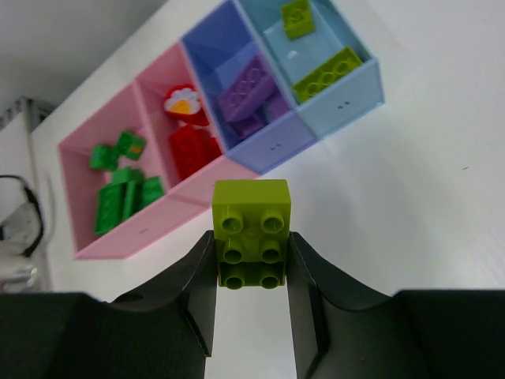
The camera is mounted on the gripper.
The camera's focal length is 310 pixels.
the depth move for the purple lego at (253, 86) to reach the yellow-green lego at (251, 209), relative to the camera, is closer
In this shot, the vertical image direction of the yellow-green lego at (251, 209) with respect to the purple lego at (253, 86) is down.
